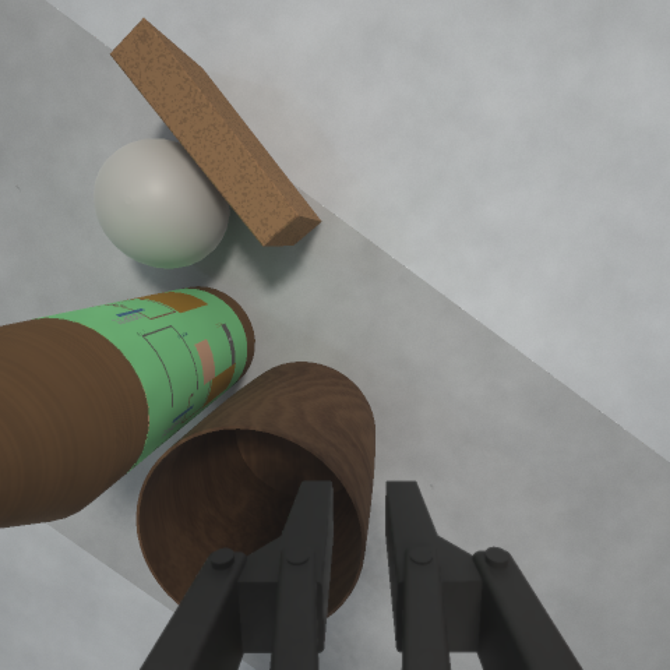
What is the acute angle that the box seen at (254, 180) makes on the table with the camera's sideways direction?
51 deg
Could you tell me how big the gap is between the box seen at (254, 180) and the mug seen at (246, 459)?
0.07 meters
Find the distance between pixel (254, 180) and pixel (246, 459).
0.18 meters
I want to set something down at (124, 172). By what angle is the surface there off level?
24 deg
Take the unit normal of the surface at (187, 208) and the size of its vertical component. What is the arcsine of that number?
43 deg
